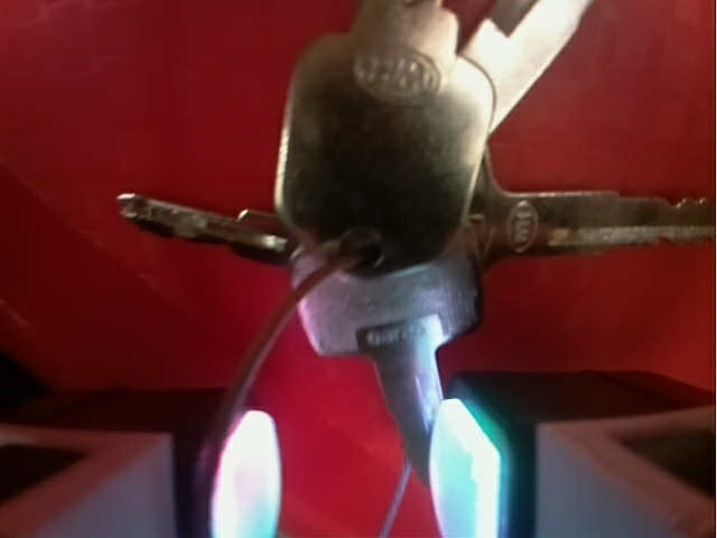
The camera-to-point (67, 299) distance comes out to 6 cm.
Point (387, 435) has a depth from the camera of 9 cm.
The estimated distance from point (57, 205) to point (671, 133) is 10 cm.
